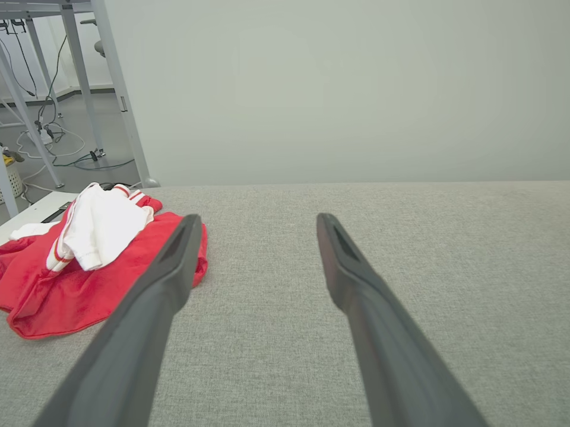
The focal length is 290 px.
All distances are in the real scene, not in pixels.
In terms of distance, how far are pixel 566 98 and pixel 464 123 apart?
0.197m

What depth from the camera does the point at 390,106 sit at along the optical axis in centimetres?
62.2

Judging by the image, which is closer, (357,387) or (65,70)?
(357,387)

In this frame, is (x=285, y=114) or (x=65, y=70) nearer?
(x=285, y=114)

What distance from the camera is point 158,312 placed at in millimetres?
70

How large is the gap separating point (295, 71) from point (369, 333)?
0.595m

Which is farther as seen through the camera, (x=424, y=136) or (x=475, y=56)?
(x=424, y=136)

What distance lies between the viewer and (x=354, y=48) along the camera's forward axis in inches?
21.85

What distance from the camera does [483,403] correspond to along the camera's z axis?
215 mm

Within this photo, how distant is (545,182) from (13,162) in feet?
5.365

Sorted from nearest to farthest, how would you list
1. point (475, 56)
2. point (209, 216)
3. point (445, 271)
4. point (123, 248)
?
1. point (123, 248)
2. point (445, 271)
3. point (209, 216)
4. point (475, 56)

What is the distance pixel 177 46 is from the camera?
21.31 inches

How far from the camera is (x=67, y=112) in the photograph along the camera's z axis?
2.155 metres

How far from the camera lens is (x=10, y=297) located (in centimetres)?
21.2

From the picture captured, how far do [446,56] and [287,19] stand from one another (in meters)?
0.309

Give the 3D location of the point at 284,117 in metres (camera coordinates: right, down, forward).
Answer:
(-0.001, -0.212, 0.631)

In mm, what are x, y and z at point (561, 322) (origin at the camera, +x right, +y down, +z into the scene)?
(234, 93, 266)

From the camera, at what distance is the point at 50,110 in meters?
2.011

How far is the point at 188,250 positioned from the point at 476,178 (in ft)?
2.611

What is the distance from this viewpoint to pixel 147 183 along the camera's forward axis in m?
0.721

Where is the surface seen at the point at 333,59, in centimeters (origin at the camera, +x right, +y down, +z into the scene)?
(9.4, -30.1, 56.5)

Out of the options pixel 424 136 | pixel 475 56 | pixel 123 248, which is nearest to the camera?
pixel 123 248

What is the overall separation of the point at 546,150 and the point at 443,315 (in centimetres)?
64.8
